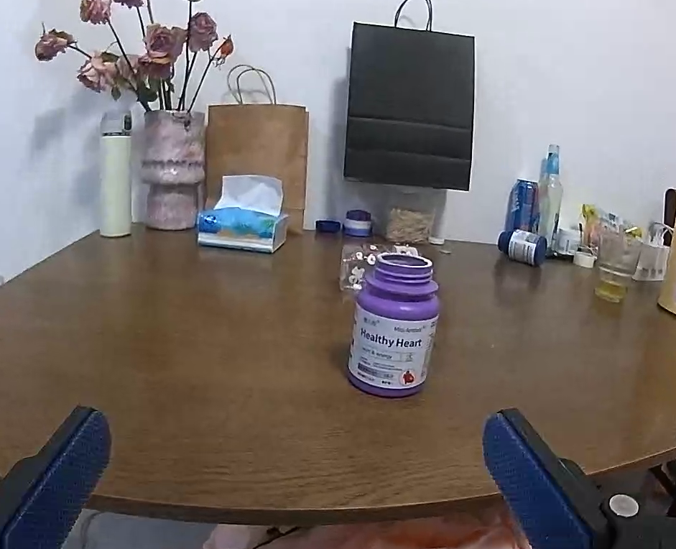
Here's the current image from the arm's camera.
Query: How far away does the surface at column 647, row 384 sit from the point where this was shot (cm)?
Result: 36.4 cm
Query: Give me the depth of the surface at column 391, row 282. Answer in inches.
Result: 12.2 in
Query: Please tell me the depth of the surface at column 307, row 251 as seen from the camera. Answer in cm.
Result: 75.1 cm
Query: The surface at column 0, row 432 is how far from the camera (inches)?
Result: 8.1 in
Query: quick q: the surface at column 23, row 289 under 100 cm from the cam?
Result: yes
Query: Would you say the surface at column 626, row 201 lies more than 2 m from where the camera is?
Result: no
